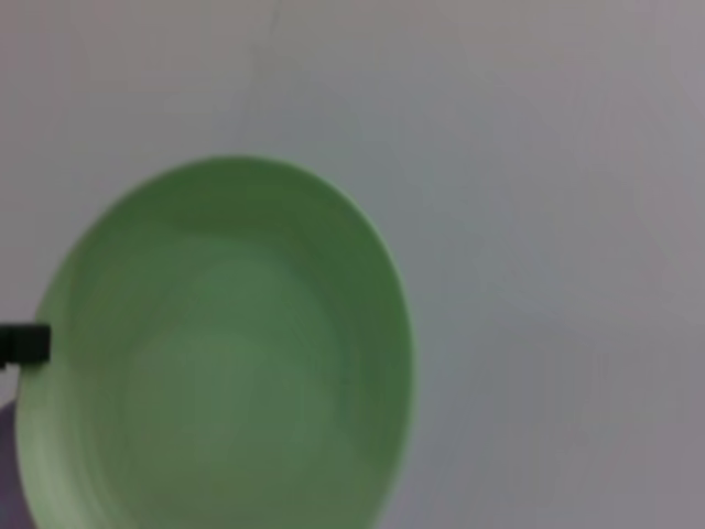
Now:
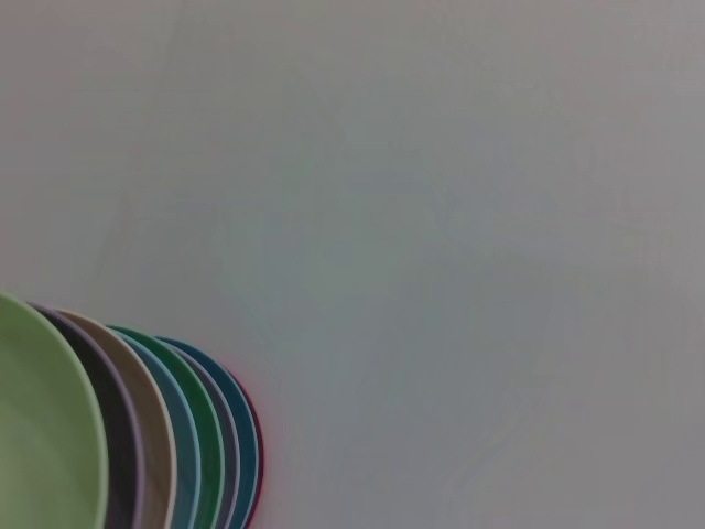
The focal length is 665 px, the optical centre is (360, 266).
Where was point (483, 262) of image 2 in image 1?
[553, 328]
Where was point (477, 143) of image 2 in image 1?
[545, 211]
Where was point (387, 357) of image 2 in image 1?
[460, 420]
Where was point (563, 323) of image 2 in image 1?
[636, 391]
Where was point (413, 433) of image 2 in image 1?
[488, 498]
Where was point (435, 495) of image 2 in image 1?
out of view
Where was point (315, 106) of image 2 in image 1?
[385, 173]
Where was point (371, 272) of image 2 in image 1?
[442, 336]
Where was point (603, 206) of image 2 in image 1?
[673, 275]
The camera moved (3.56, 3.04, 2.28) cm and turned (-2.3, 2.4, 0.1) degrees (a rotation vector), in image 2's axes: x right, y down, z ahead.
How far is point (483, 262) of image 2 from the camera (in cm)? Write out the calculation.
In image 1: (553, 328)
Lens distortion: small
With the camera's turn undone = (553, 328) rotated by (2.3, -2.4, -0.1) degrees = (523, 300)
Shift in x = 523 - 483 = 40 px
Pixels from centre = 523 - 360 = 163 px
Depth = (focal length · move right - pixels from centre · move ahead) / shift = (665 · 3.56 - 163 · 2.28) / 40 = (2367.4 - 371.64) / 40 = 1995.76 / 40 = 49.9 cm
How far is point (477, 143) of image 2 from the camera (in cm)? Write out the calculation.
In image 1: (545, 211)
Lens distortion: small
With the camera's turn undone = (545, 211) rotated by (2.3, -2.4, -0.1) degrees = (516, 184)
Shift in y = 184 - 143 = 41 px
Pixels from centre = 184 - 266 = -82 px
Depth = (focal length · move down - pixels from centre · move ahead) / shift = (665 · 3.04 - (-82) · 2.28) / 41 = (2021.6 - (-186.96)) / 41 = 2208.56 / 41 = 53.9 cm
